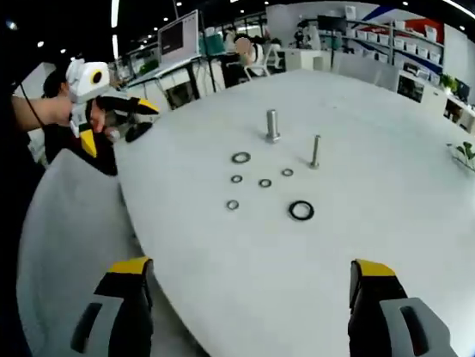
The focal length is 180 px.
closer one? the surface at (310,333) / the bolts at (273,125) the surface at (310,333)
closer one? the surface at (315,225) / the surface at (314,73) the surface at (315,225)
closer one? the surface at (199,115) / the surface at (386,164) the surface at (386,164)
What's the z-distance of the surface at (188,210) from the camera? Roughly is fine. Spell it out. twenty-seven centimetres
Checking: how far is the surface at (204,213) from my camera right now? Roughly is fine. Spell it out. twenty-six centimetres
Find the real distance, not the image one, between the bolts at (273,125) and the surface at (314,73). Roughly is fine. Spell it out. eighty-two centimetres
